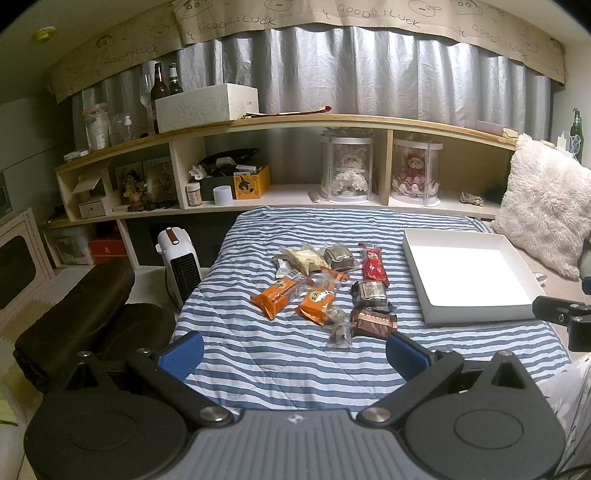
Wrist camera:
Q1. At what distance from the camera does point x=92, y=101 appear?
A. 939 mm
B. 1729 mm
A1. A

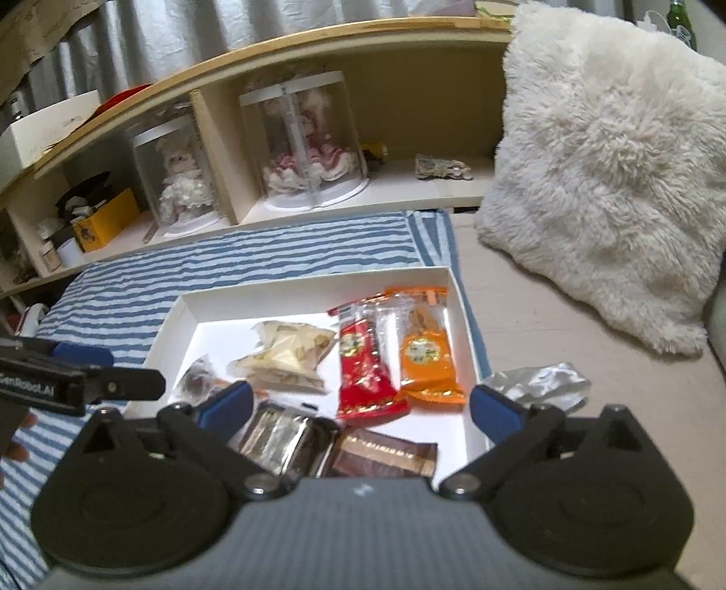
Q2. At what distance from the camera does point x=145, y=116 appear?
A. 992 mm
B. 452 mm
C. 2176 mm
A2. B

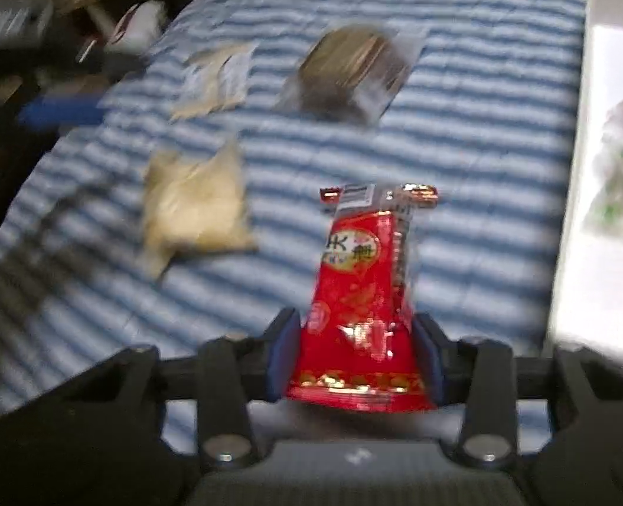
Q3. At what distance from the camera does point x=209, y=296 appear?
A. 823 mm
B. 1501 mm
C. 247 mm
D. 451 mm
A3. C

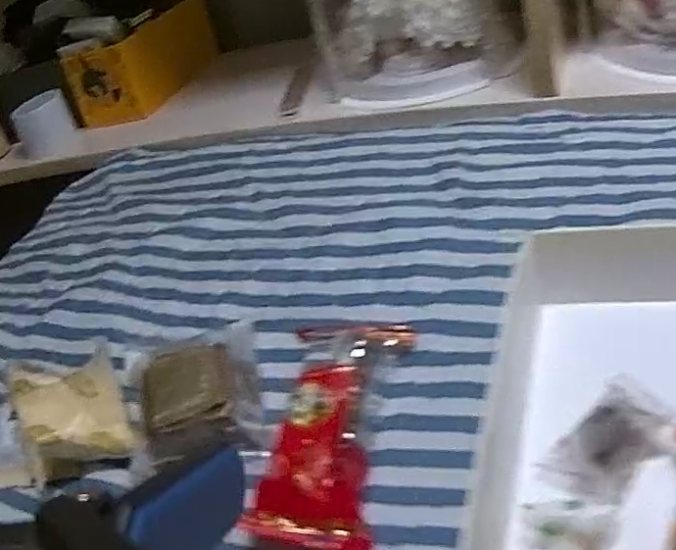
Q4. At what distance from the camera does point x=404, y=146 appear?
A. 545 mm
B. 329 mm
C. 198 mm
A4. A

